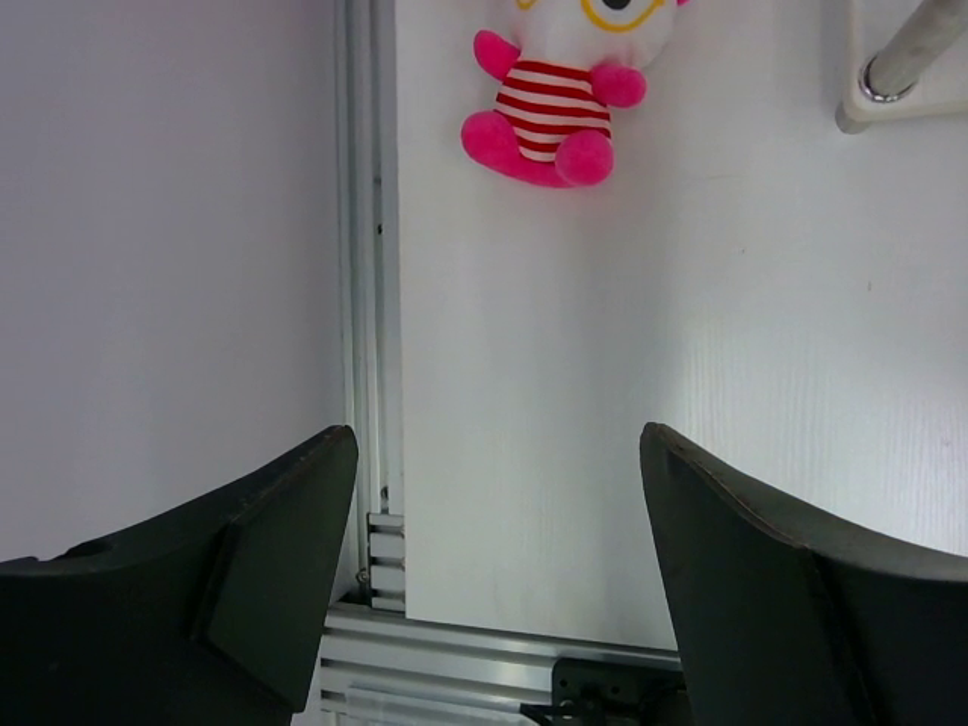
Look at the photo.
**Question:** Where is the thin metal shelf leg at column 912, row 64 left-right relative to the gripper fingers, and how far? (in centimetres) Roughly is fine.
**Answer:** Best guess: 21 cm right.

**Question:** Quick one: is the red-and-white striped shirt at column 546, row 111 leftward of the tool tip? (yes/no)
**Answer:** no

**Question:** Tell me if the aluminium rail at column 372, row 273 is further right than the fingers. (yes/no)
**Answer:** no

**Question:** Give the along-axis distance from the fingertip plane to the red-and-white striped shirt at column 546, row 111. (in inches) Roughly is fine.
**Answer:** Looks like 12 in.

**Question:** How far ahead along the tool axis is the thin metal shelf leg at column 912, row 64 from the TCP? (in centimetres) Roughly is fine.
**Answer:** I'd say 23 cm.

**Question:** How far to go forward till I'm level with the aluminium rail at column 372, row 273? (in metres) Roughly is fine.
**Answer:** 0.32 m.

